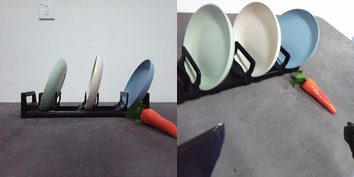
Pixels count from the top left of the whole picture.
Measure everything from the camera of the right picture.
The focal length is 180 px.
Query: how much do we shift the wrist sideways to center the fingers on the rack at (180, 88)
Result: left by 23.1 centimeters
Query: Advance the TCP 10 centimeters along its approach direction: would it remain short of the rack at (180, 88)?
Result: yes
